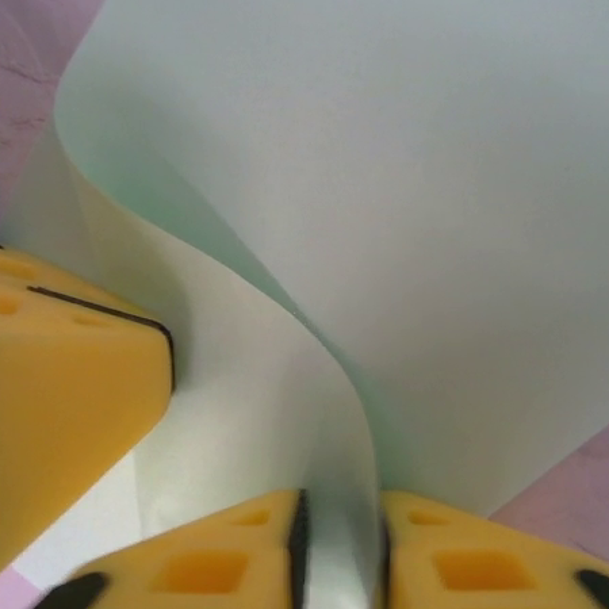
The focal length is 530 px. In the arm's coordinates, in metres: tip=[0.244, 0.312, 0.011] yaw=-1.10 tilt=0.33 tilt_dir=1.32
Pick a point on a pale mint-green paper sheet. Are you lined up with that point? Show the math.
Pale mint-green paper sheet: pixel (501, 191)
Going straight down, the gripper lands at: (339, 516)
Offset right in the picture ≈ 0.024 m
Offset up in the picture ≈ 0.055 m
Picture right, in the arm's axes = (cos(yaw), sin(yaw)) = (cos(-1.10), sin(-1.10)) = (0.454, -0.891)
Picture up, in the arm's axes = (-sin(yaw), cos(yaw)) = (0.891, 0.454)
Move = offset right × picture right + offset up × picture up = 0.024 × (0.454, -0.891) + 0.055 × (0.891, 0.454) = (0.060, 0.004) m
Goal = tip + move = (0.244, 0.312) + (0.060, 0.004) = (0.304, 0.316) m
Length of the move = √(0.060² + 0.004²) = 0.060 m
Lined up (within 0.02 m)? 0.060 ≥ 0.02, so no
